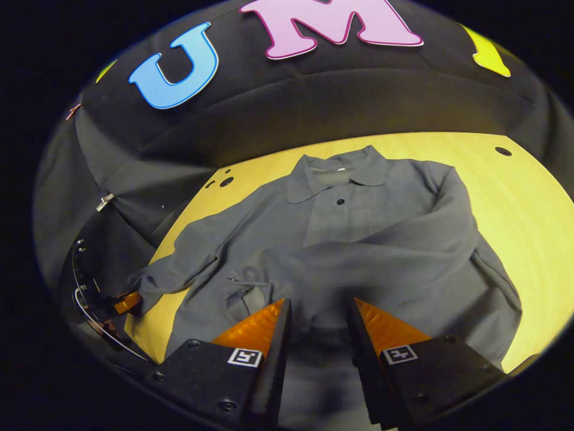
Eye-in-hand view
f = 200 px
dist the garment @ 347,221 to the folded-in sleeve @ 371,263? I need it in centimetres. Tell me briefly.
Around 12.3 centimeters.
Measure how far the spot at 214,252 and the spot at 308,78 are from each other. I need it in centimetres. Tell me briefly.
Straight line: 45.1 centimeters.
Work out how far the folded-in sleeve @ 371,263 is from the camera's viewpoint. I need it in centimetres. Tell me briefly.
Maybe 15.9 centimeters.
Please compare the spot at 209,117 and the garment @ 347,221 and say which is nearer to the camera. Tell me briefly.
The garment @ 347,221 is closer.
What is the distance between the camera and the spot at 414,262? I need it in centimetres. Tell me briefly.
Roughly 13.8 centimeters from the viewpoint.
